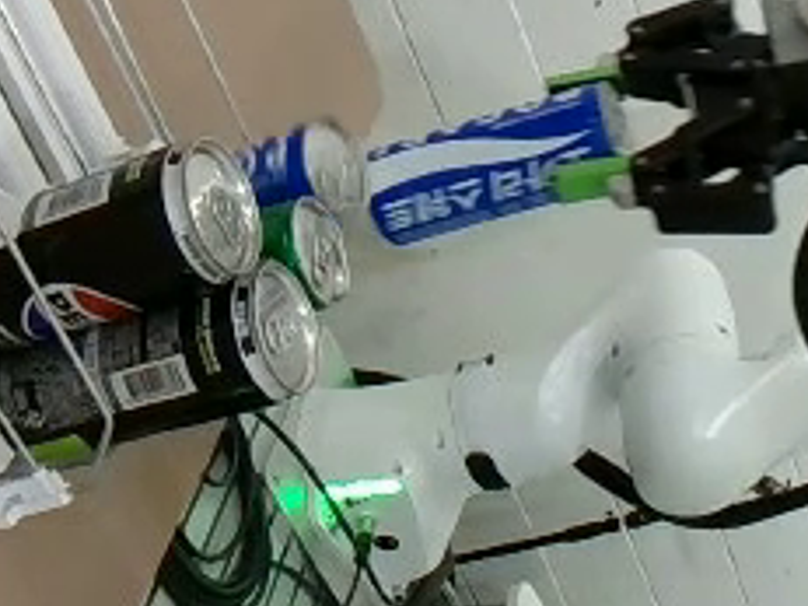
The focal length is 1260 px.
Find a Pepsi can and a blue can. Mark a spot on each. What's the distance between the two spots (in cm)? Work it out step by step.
Pepsi can: pixel (313, 162), depth ≈ 59.7 cm
Blue can: pixel (484, 169), depth ≈ 61.2 cm
Gap across the image ≈ 8.2 cm
Depth gap = 61.2 - 59.7 = 1.5 cm
Distance = sqrt(gap across the image^2 + depth gap^2) = sqrt(8.2^2 + 1.5^2) = 8.3 cm
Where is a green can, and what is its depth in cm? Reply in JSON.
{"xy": [306, 239], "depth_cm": 54.3}
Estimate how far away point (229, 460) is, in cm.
97.9
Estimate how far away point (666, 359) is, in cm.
99.6
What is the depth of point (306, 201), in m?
0.554
